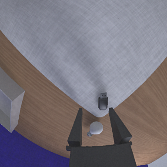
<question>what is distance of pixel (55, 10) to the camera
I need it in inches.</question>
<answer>4.4 in.</answer>
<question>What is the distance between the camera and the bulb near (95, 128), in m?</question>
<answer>0.170 m.</answer>
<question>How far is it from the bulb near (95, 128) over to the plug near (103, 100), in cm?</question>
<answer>6.6 cm.</answer>
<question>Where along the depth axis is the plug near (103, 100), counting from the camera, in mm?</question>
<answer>160 mm.</answer>
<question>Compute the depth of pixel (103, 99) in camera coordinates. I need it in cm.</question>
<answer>15.9 cm.</answer>
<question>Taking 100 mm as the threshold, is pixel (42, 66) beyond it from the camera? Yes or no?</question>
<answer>Yes.</answer>
